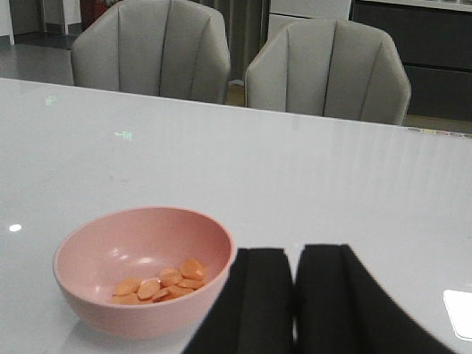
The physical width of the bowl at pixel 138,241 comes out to 5.2 inches.
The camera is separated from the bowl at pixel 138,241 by 16.0 inches.
